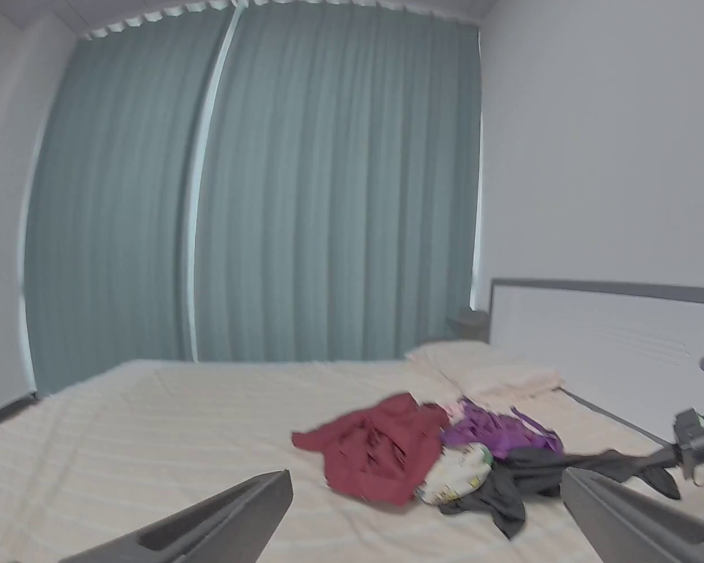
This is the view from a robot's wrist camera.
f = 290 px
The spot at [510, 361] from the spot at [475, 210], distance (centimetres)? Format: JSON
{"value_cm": 115.9}
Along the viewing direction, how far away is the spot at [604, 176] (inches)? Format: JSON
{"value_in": 30.6}
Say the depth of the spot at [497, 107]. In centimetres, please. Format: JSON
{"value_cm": 161.0}
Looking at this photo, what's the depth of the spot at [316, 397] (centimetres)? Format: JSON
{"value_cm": 101.8}
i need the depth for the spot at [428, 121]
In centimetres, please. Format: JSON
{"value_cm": 183.1}
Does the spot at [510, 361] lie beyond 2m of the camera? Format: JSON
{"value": false}
